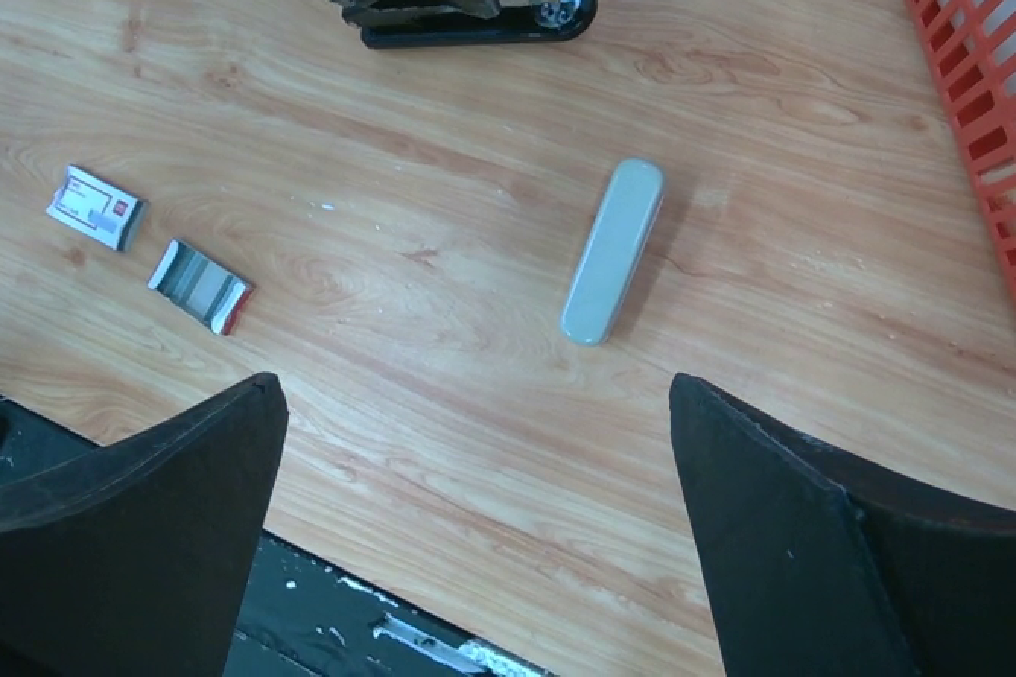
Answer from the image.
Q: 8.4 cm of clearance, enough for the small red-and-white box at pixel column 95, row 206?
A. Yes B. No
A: A. Yes
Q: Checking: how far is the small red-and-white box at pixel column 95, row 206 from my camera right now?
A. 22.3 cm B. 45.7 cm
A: B. 45.7 cm
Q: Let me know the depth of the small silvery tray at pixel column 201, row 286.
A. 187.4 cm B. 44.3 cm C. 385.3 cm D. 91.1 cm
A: B. 44.3 cm
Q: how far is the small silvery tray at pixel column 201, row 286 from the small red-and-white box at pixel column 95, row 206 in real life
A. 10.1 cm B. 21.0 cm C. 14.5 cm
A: A. 10.1 cm
